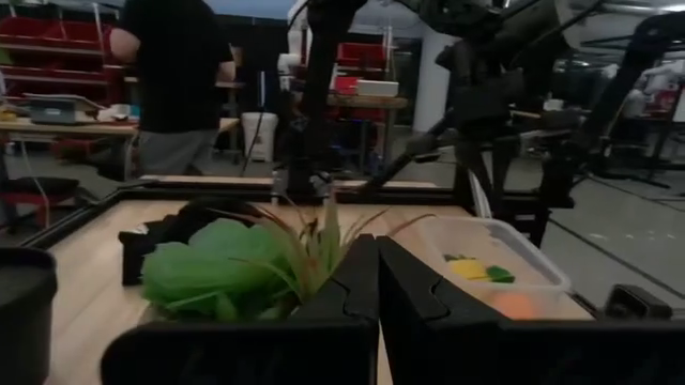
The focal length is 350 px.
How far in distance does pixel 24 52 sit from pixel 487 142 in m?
4.83

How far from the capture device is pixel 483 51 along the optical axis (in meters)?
0.40

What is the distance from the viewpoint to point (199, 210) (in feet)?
1.55

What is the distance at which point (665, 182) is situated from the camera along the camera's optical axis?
14.425 feet

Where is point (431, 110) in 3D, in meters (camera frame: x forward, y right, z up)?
(4.726, 1.184, 1.164)

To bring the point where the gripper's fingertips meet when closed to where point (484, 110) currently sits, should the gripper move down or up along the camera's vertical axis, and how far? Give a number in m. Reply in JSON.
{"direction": "up", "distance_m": 0.108}

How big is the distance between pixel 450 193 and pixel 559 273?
1.657 feet

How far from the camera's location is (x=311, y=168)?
750 mm

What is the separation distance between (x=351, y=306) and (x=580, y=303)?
50.2cm

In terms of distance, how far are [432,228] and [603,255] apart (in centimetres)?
296.1

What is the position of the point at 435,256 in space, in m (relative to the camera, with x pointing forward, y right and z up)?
(0.372, 0.097, -0.065)

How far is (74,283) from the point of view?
0.43 meters

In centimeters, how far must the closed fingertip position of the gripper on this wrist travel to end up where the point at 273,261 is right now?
8.7

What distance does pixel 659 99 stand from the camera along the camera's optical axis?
4.12 metres

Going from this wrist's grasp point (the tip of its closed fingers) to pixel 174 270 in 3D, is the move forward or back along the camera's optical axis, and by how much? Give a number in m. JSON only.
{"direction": "forward", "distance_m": 0.073}

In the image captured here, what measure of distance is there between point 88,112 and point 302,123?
2.16m

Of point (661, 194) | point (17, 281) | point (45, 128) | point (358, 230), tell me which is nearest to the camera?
point (17, 281)

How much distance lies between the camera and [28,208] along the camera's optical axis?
2.38m

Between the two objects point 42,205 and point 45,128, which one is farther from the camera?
point 42,205

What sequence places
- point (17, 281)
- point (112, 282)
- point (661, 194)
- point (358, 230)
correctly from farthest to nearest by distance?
point (661, 194)
point (358, 230)
point (112, 282)
point (17, 281)

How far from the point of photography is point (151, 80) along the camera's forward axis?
1316mm

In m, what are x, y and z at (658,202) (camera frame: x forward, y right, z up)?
(4.130, 3.781, -0.082)

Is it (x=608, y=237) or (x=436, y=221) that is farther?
(x=608, y=237)

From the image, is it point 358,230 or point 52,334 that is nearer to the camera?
point 52,334

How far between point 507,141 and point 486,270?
0.14 metres

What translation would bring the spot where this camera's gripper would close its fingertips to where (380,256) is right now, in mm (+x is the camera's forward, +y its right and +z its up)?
(-20, -1, 4)

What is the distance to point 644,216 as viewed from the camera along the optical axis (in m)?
3.63
